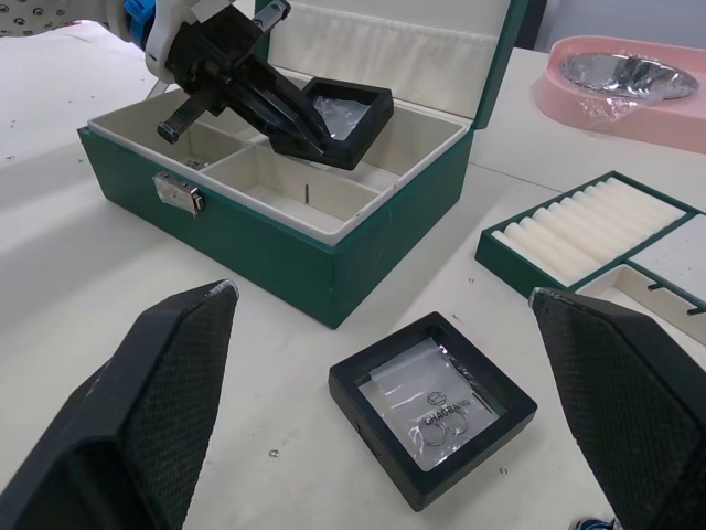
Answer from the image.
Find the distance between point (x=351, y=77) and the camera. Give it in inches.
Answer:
14.6 inches.
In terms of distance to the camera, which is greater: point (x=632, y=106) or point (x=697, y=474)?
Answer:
Point (x=632, y=106).
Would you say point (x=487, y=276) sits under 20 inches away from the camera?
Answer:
Yes.
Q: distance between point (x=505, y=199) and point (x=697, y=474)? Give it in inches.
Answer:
12.4 inches.
